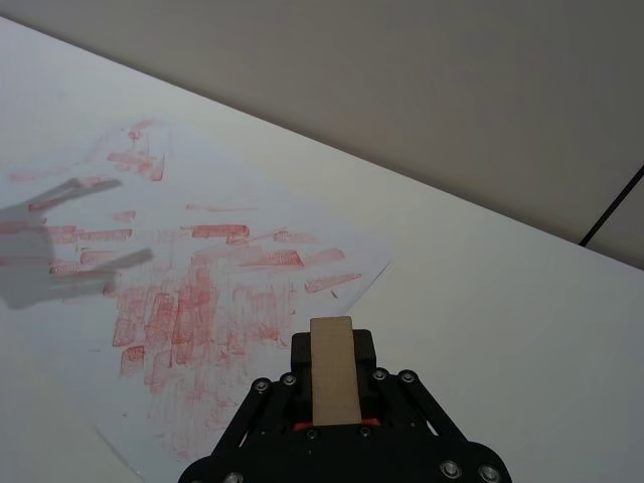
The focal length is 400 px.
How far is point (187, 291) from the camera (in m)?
0.262
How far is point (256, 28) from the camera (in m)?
0.372
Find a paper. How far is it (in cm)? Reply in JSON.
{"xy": [162, 277], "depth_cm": 26.7}
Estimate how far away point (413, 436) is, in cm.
10.7
